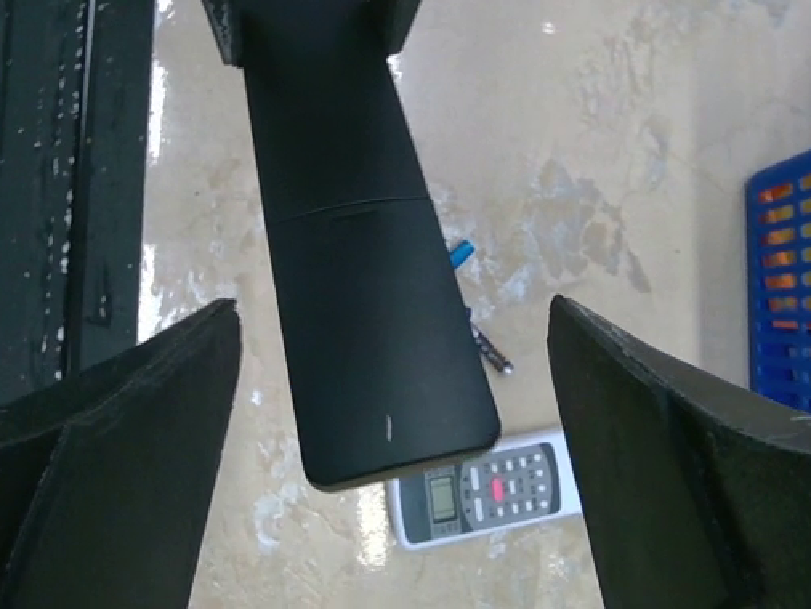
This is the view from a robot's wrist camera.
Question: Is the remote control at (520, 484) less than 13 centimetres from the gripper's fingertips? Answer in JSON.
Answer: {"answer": false}

